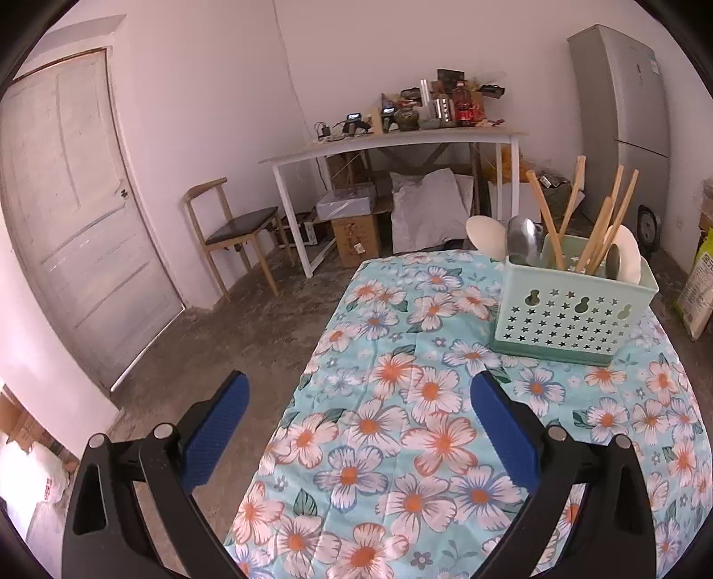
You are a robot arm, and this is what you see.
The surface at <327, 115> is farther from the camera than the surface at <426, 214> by 0.54 metres.
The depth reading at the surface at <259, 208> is 1.90 metres.
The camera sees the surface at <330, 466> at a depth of 0.23 metres.
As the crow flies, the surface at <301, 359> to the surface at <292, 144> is 2.02 metres.
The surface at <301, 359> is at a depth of 1.08 metres.
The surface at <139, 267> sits 1.28 metres from the camera.
